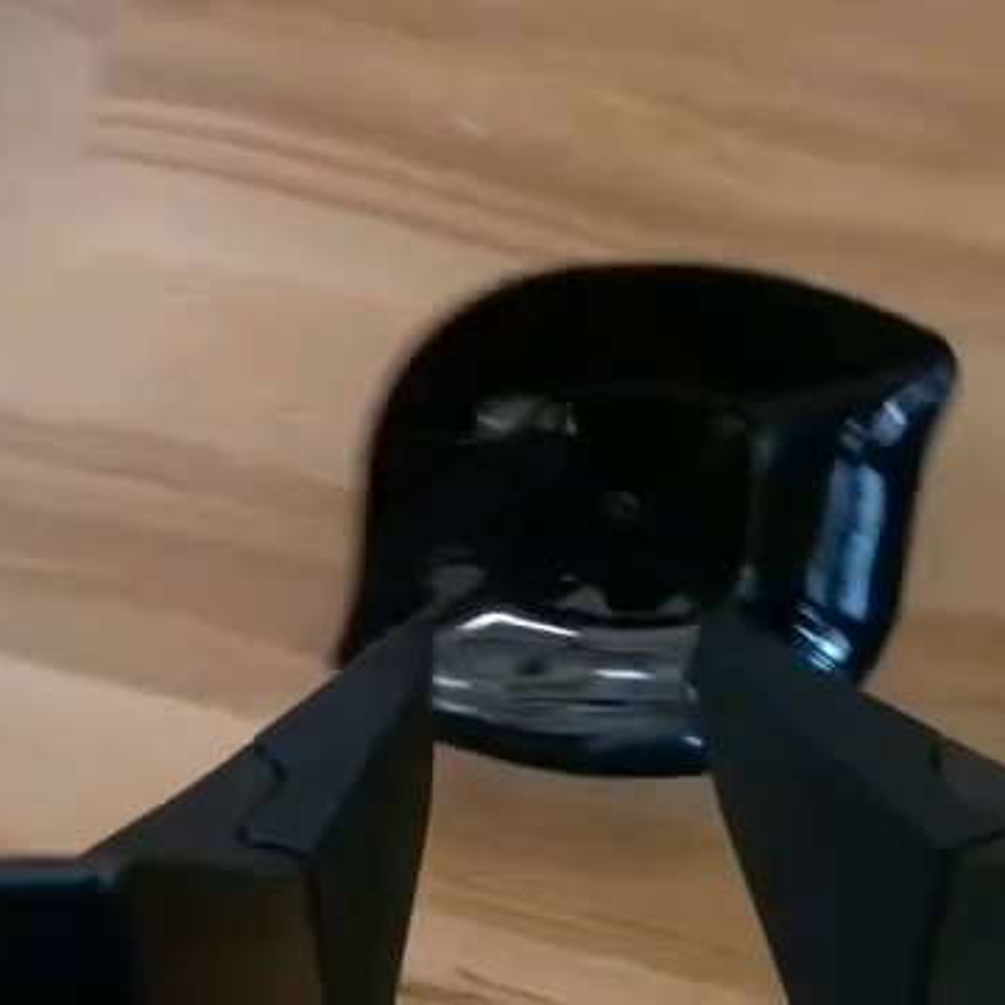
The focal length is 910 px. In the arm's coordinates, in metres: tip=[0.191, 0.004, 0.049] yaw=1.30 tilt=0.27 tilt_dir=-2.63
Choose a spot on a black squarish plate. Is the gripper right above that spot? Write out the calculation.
Black squarish plate: pixel (660, 478)
Spot straight below the gripper: (611, 562)
Error right in the image ≈ 0.008 m
Error up in the image ≈ 0.015 m
Image right, in the arm's axes = (cos(yaw), sin(yaw)) = (cos(1.30), sin(1.30)) = (0.267, 0.964)
Image up, in the arm's axes = (-sin(yaw), cos(yaw)) = (-0.964, 0.267)
Move = error right · image right + error up · image up = 0.008 · (0.267, 0.964) + 0.015 · (-0.964, 0.267) = (-0.012, 0.012) m
Goal = tip + move = (0.191, 0.004) + (-0.012, 0.012) = (0.179, 0.016) m
Distance to move = √((-0.012)² + 0.012²) = 0.017 m
Lined up (within 0.02 m)? 0.017 < 0.02, so yes
